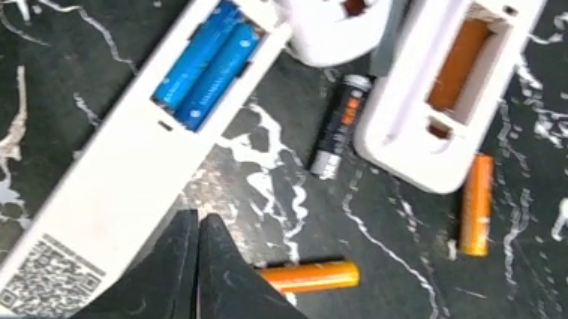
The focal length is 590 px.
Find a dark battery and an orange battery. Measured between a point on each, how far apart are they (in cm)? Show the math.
Dark battery: pixel (333, 140), depth ≈ 23.1 cm
Orange battery: pixel (477, 195), depth ≈ 24.6 cm
Gap across the image ≈ 6.8 cm
Depth gap = 24.6 - 23.1 = 1.5 cm
Straight-line distance = sqrt(gap across the image^2 + depth gap^2) = sqrt(6.8^2 + 1.5^2) = 7.0 cm
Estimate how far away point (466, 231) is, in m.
0.248
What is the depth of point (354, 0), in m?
0.218
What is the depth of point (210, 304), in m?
0.086
